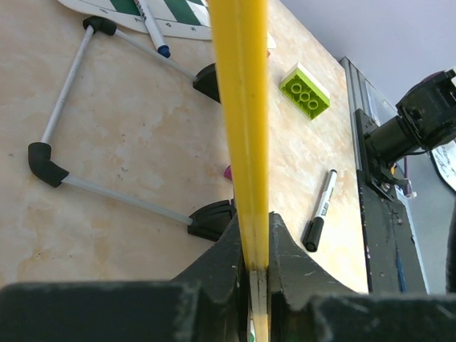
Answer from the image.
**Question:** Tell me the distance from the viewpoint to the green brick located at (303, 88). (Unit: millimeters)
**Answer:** 454 mm

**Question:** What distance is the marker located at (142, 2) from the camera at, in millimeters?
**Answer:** 315 mm

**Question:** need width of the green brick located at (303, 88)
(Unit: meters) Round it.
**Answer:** 0.04 m

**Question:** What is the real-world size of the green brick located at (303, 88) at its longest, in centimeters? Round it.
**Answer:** 7 cm

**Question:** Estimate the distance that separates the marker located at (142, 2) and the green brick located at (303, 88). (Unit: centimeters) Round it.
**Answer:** 22 cm

